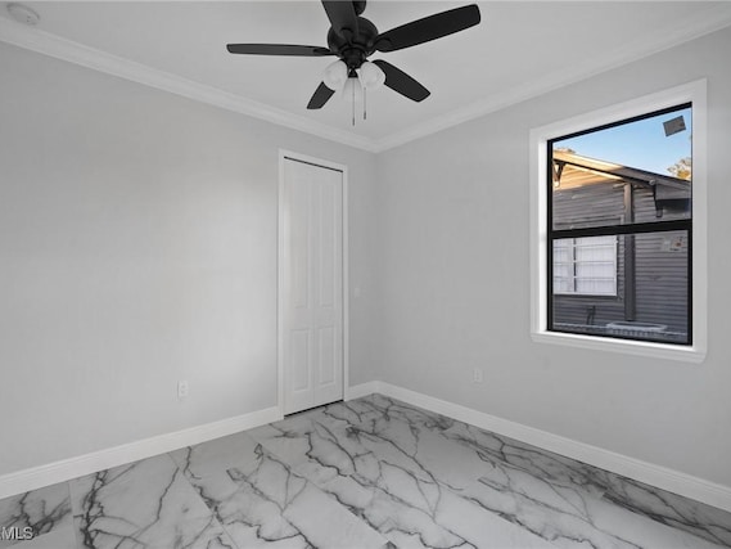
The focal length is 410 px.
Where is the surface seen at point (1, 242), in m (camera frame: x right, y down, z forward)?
(-2.04, -0.18, 2.23)

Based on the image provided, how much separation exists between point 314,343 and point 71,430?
6.24 ft

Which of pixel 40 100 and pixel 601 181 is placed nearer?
pixel 40 100

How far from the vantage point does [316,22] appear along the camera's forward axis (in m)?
2.24

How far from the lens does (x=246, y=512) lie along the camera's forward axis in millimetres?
2130

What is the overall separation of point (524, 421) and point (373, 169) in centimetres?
275

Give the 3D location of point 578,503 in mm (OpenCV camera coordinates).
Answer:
(1161, 1248, 2246)

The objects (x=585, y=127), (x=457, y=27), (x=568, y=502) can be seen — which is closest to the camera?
(x=457, y=27)

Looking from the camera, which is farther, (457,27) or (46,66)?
(46,66)

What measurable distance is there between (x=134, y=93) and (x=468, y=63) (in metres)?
2.24

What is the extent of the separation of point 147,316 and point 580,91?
130 inches

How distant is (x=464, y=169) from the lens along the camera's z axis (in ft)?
11.3

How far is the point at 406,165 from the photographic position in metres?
3.95

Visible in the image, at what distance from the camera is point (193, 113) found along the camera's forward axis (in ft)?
9.75

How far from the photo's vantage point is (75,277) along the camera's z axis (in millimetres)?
2464

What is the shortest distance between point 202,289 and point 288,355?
3.23 ft

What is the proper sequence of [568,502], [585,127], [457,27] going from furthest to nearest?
[585,127] → [568,502] → [457,27]

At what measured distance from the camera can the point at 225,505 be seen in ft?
7.16

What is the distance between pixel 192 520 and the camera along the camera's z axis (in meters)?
2.06

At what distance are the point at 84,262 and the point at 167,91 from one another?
1317 mm

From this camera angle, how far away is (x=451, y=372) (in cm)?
357

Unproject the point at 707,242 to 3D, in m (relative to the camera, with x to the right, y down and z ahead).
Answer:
(1.86, -0.18, 2.26)

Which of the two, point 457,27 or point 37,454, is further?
point 37,454
